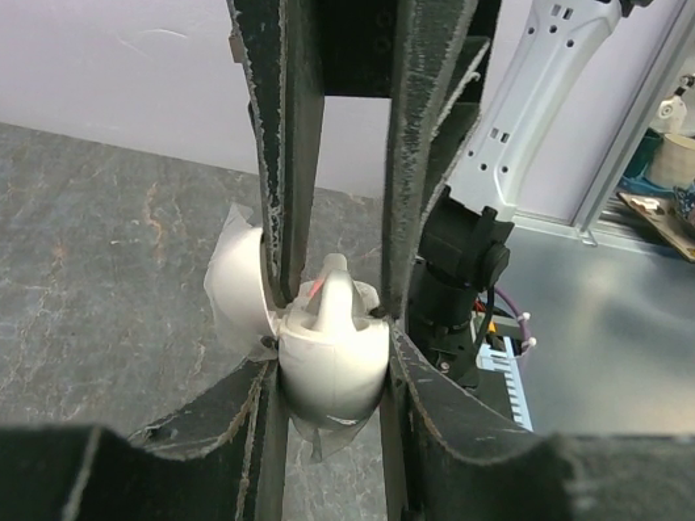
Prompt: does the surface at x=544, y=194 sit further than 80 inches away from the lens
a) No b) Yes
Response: a) No

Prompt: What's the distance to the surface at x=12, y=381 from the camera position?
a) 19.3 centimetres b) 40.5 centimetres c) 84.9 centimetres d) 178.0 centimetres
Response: b) 40.5 centimetres

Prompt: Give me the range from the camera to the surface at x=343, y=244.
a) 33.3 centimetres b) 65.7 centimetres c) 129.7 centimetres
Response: b) 65.7 centimetres

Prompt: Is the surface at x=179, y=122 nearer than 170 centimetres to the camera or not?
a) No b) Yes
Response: b) Yes

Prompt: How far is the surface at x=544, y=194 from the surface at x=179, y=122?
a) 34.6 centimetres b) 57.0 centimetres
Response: b) 57.0 centimetres

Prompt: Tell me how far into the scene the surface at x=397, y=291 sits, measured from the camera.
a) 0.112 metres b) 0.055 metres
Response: a) 0.112 metres

